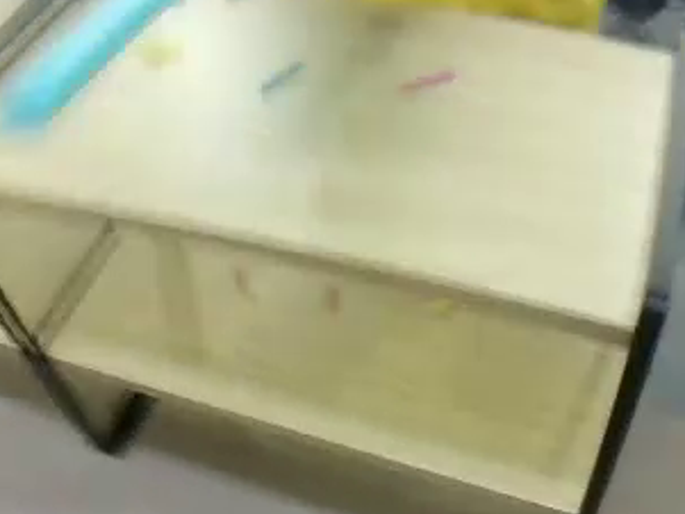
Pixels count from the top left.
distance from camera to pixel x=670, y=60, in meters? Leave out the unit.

0.431

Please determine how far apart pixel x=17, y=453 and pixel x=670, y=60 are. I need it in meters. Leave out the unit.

0.630

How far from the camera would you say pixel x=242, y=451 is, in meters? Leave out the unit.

0.685

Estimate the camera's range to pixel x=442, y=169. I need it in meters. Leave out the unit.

0.387

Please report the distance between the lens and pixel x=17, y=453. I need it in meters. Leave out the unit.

0.708

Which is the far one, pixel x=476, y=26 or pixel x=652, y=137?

pixel x=476, y=26

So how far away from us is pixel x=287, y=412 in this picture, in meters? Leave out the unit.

0.519

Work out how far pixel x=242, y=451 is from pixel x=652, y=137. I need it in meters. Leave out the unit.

0.442

